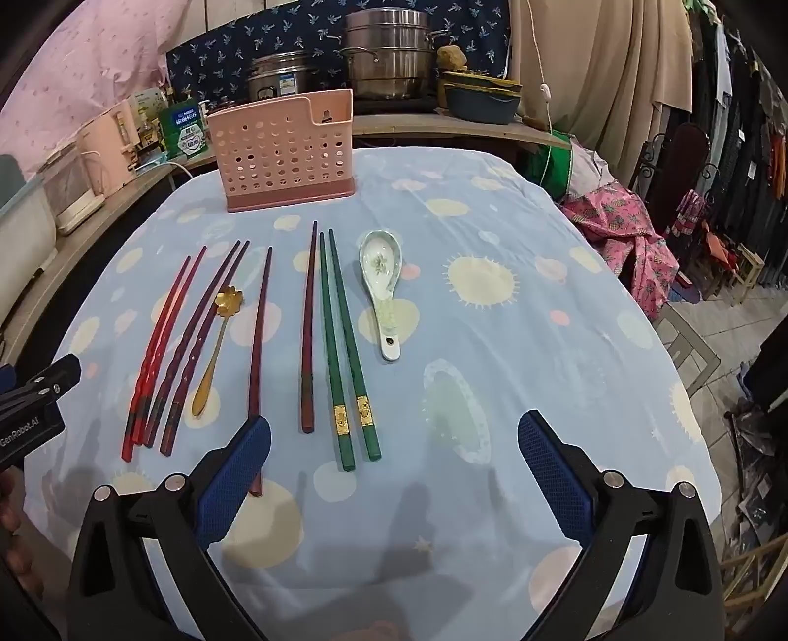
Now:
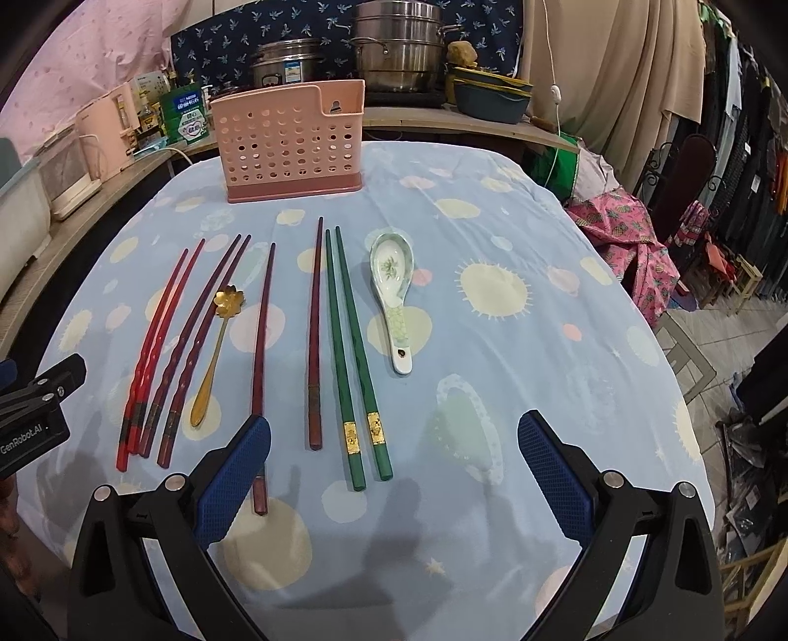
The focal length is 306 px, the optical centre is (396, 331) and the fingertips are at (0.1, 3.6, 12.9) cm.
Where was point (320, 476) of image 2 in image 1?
[312, 457]
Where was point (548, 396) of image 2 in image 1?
[537, 380]
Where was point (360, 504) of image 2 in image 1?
[350, 484]
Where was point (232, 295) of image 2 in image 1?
[232, 295]
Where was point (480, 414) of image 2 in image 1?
[466, 396]
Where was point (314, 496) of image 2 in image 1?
[306, 476]
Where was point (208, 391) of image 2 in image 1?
[208, 383]
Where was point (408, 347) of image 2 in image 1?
[396, 336]
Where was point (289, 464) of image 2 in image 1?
[283, 446]
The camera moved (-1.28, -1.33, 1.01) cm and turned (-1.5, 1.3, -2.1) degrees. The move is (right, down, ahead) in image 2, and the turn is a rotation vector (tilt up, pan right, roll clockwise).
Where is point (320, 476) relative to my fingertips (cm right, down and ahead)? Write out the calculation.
Match in image 1: (312, 457)
Lens distortion: too large to triangulate
Depth ≈ 15.1 cm
Right of the camera ≈ -4.2 cm
Down from the camera ≈ 8.0 cm
Offset = (right, down, depth) − fingertips = (-4.2, 8.0, 15.1) − (0.1, 3.6, 12.9) = (-4.3, 4.4, 2.2) cm
Would closing now pinch that exact spot? no
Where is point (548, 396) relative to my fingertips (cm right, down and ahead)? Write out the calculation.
Match in image 1: (537, 380)
Lens distortion: too large to triangulate
Depth ≈ 18.8 cm
Right of the camera ≈ 10.5 cm
Down from the camera ≈ 4.4 cm
Offset = (right, down, depth) − fingertips = (10.5, 4.4, 18.8) − (0.1, 3.6, 12.9) = (10.4, 0.8, 5.9) cm
Would closing now pinch that exact spot? no
